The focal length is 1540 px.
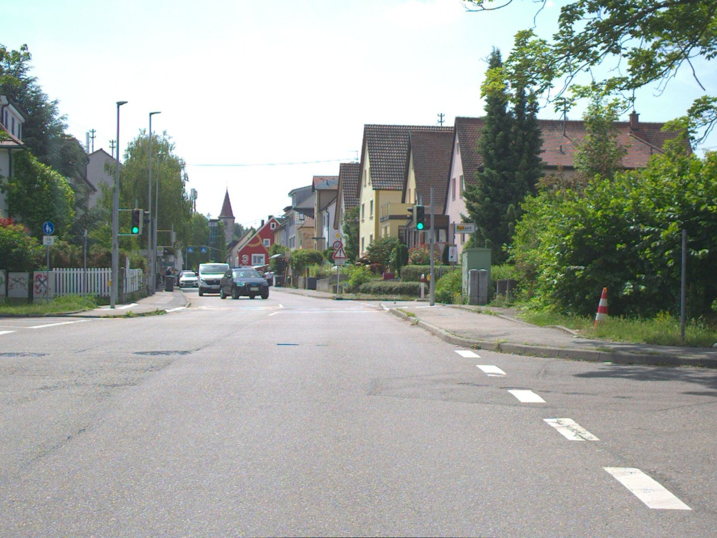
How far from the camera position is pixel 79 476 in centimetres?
1004

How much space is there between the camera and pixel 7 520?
841 centimetres

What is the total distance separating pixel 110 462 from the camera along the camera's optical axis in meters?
10.8

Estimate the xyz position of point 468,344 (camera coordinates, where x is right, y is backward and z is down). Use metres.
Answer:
(1.76, -24.65, 1.20)

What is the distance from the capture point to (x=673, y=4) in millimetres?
23809

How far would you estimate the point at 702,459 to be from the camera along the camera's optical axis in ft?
37.6

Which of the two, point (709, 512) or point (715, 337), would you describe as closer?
point (709, 512)

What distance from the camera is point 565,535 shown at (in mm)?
8278

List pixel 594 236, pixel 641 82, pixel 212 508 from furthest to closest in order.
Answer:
pixel 594 236, pixel 641 82, pixel 212 508

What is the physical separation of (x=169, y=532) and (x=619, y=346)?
589 inches

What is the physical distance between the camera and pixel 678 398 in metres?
16.1

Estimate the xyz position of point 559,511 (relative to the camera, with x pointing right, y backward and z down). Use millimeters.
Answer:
(1187, -9069, 1423)

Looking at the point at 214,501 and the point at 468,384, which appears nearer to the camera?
the point at 214,501

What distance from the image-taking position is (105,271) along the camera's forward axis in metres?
61.0

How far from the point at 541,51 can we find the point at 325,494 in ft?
52.3

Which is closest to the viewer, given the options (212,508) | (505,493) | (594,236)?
(212,508)

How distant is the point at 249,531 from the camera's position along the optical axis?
27.2 feet

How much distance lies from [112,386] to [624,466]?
7.09m

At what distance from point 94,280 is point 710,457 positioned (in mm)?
51287

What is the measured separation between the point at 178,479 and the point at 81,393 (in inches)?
228

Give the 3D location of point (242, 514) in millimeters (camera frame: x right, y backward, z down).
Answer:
(-669, -8839, 1400)

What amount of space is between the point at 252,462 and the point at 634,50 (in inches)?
587

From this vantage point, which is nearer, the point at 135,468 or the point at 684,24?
the point at 135,468
